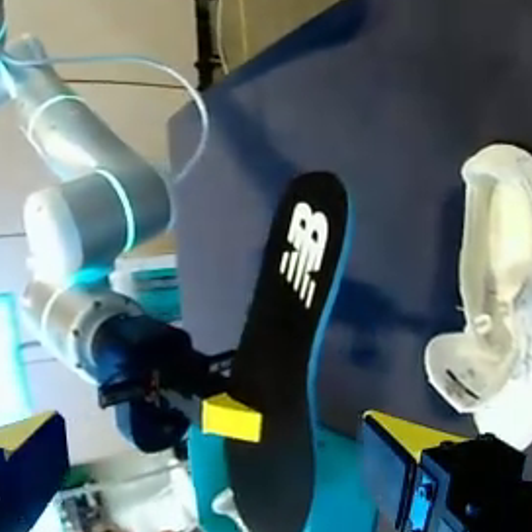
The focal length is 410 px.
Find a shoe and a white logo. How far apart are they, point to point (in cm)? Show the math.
Shoe: at (503, 370), depth ≈ 24.9 cm
White logo: at (308, 227), depth ≈ 24.0 cm
Offset across the image ≈ 19.2 cm
Depth offset = 24.9 - 24.0 = 0.9 cm
Straight-line distance = √(offset across the image² + depth offset²) = √(19.2² + 0.9²) = 19.2 cm
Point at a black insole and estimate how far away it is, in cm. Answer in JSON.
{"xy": [272, 468], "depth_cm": 24.1}
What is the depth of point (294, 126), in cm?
62.4
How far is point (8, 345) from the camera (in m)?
1.315
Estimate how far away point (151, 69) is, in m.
2.140
